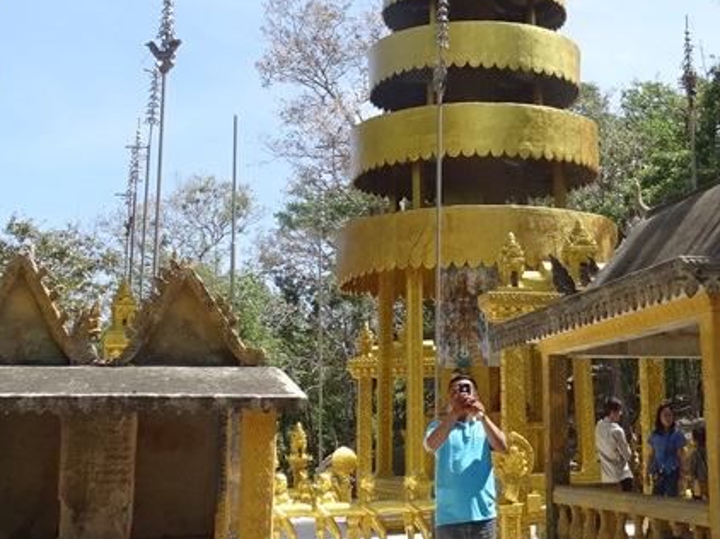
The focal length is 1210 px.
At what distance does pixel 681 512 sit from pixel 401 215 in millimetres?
14907

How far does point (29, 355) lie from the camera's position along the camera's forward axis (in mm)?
7902

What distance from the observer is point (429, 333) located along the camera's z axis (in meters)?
35.5

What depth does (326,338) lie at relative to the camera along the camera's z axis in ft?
131

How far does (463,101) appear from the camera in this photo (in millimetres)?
25891

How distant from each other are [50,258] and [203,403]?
1049 inches

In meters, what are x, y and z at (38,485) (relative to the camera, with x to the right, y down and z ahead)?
(-2.20, 1.46, 8.99)

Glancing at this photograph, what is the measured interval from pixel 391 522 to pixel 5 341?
36.1ft

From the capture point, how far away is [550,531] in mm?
11947

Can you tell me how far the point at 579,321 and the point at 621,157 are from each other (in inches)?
1034

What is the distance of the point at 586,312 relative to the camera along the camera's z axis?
34.8 feet

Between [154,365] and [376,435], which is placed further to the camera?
[376,435]

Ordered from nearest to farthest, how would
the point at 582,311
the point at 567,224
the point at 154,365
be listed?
the point at 154,365
the point at 582,311
the point at 567,224

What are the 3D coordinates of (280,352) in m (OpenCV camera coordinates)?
(-2.42, 2.54, 39.46)

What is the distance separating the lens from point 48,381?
23.7ft

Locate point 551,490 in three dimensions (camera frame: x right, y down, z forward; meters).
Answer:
(1.88, 2.13, 11.94)

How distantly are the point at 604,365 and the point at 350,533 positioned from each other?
17899 mm

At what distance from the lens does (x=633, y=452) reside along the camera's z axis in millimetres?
19744

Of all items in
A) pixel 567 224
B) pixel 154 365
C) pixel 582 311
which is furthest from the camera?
pixel 567 224

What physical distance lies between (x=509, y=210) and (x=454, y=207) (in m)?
1.08

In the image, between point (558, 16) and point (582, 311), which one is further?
point (558, 16)

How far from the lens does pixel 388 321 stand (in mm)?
25871

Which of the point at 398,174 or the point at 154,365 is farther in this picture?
the point at 398,174
